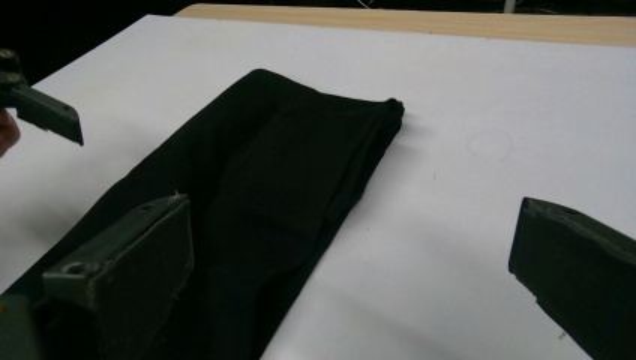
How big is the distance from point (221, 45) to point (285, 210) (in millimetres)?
321

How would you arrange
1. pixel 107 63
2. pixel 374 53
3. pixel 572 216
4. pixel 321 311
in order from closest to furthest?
1. pixel 572 216
2. pixel 321 311
3. pixel 374 53
4. pixel 107 63

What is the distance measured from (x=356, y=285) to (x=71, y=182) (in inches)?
11.72

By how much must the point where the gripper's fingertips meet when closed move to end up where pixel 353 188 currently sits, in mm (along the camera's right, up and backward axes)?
(16, 1, -115)

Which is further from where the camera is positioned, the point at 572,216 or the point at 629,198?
the point at 629,198

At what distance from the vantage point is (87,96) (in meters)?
0.443

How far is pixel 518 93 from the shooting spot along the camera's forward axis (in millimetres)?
259

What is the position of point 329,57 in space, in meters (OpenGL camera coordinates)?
(0.013, 0.136, -0.362)

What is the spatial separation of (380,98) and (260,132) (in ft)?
0.367

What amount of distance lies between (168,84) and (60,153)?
0.464 feet

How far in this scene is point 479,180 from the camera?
0.213 meters

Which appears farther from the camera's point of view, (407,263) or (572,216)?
(407,263)

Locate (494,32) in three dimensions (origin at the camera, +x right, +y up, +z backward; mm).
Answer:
(196, 164, -360)

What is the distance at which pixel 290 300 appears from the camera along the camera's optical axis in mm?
187

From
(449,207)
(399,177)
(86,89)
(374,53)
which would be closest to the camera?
(449,207)

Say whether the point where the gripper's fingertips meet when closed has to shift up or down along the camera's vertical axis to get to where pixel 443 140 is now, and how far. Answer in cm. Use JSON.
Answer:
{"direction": "up", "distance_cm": 3.6}

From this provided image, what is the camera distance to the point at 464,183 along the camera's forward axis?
0.214m

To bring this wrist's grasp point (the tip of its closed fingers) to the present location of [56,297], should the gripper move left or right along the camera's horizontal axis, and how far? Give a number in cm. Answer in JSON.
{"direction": "left", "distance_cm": 5.2}

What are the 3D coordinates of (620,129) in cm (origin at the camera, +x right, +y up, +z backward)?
(19.9, 3.3, -21.4)

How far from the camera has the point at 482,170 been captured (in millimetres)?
218

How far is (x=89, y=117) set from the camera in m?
0.398

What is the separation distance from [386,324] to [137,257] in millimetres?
139

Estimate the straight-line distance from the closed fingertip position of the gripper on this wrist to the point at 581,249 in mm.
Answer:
65

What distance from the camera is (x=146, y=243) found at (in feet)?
0.223

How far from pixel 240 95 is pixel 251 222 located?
0.442ft

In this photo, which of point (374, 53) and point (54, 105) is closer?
point (54, 105)

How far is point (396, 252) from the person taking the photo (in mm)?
194
